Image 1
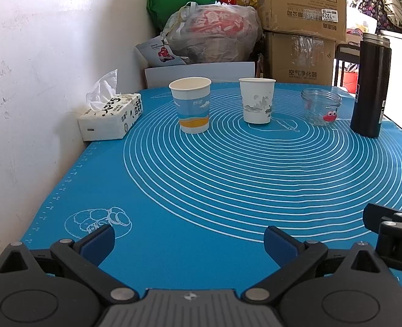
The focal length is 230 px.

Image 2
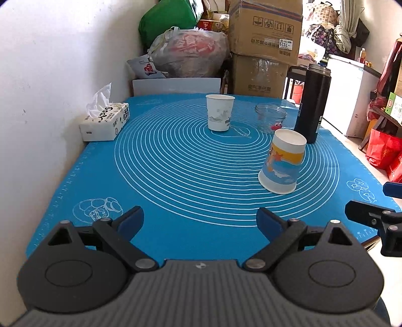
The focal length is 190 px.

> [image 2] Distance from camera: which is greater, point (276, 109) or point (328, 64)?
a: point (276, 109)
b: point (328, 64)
b
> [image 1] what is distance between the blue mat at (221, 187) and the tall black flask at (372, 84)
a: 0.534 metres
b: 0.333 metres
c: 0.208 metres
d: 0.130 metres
b
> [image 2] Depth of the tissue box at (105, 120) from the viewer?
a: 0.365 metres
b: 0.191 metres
a
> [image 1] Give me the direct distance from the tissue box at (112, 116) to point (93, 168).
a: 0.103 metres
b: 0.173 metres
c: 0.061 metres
a
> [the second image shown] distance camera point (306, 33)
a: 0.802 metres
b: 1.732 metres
b
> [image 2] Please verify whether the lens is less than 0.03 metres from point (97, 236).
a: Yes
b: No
b
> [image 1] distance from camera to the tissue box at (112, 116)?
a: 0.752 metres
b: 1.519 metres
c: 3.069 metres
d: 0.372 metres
d
